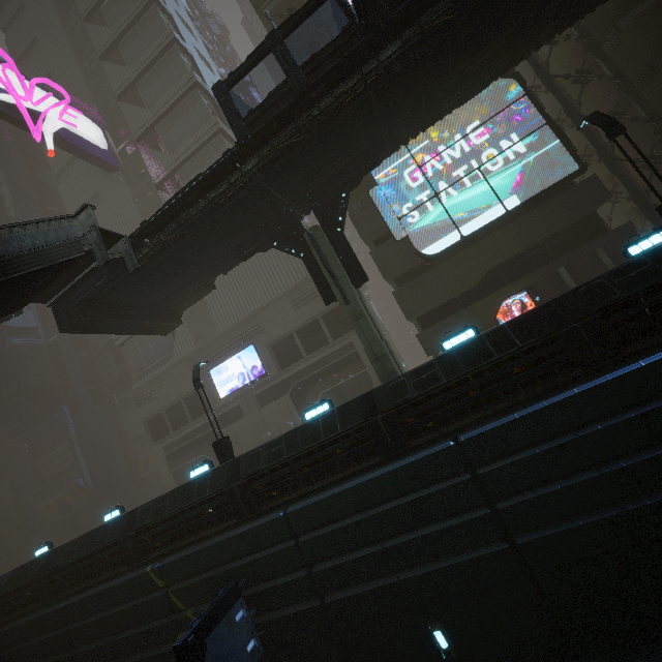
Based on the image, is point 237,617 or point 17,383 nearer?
point 237,617

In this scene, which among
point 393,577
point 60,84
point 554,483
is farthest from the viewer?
point 60,84

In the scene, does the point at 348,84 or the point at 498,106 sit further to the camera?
the point at 498,106

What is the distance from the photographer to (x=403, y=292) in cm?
2030

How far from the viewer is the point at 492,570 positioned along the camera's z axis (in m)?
8.69

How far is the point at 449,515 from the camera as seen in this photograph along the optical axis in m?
9.14

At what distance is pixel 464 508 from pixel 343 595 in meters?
4.68

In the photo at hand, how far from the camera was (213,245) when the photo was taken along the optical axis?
15422 mm

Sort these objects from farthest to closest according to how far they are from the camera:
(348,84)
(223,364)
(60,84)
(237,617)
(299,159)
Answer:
(60,84) → (223,364) → (299,159) → (348,84) → (237,617)

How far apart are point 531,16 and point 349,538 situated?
1871cm

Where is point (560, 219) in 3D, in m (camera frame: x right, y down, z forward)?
(12.21, -5.93, 17.64)

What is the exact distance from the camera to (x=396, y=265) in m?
20.5

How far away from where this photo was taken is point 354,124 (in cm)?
1256

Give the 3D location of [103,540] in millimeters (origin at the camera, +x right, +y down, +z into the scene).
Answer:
(-9866, 9102, 14383)

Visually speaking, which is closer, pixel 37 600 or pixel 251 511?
pixel 251 511

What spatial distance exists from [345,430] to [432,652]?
6423 mm

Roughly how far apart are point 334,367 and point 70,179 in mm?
37895

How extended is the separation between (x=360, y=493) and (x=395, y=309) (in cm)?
5673

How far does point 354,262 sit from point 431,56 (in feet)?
24.6

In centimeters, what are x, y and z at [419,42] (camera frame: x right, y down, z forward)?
(290, -943, 1084)

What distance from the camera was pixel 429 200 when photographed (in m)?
19.7

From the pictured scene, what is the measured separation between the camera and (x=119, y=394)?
38.3 meters

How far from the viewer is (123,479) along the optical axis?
35.3 m
